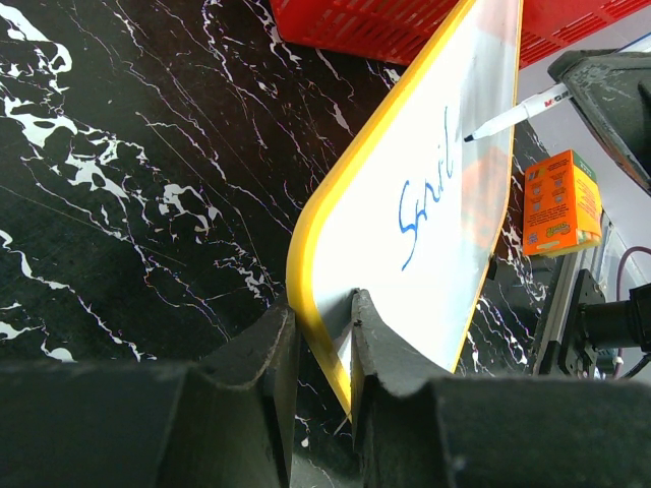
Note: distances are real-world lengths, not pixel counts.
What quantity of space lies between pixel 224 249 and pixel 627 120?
24.9 centimetres

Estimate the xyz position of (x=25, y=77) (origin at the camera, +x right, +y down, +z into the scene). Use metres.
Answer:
(-0.182, -0.103, 0.237)

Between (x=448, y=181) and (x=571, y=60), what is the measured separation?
83 mm

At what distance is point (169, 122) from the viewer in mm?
283

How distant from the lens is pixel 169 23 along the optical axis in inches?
11.98

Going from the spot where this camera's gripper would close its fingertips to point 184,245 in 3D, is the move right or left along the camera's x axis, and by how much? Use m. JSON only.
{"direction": "left", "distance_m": 0.094}

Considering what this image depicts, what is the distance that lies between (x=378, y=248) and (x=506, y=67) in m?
0.249

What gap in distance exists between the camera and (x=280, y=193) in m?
0.324

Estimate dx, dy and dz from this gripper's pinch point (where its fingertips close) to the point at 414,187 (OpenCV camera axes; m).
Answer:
(0.042, -0.047, 0.033)

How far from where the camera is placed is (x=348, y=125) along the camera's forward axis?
1.297 ft

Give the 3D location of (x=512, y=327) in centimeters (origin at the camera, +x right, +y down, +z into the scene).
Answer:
(22.1, 9.6, 47.1)

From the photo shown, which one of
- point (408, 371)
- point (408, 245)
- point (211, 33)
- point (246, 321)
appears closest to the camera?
point (408, 371)

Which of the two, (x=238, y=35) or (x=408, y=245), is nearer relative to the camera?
(x=408, y=245)

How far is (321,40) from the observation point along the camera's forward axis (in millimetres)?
379

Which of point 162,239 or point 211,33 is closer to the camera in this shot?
point 162,239

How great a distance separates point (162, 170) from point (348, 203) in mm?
192

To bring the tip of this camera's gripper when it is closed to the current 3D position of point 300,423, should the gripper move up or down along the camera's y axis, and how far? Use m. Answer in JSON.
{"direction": "down", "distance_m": 0.106}

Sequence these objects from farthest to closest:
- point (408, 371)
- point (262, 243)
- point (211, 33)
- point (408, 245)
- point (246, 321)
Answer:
1. point (211, 33)
2. point (262, 243)
3. point (246, 321)
4. point (408, 245)
5. point (408, 371)

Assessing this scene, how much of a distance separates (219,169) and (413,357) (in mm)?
248

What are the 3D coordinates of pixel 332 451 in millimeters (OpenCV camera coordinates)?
(4, 150, 290)

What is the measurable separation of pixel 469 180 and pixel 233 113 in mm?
189

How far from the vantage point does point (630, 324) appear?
1.667ft

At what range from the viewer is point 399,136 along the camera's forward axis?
0.155 meters

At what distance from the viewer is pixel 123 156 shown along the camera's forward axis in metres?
0.258

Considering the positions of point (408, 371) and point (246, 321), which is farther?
point (246, 321)

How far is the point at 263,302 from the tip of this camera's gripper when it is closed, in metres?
0.151

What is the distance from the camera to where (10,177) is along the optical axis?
0.718 ft
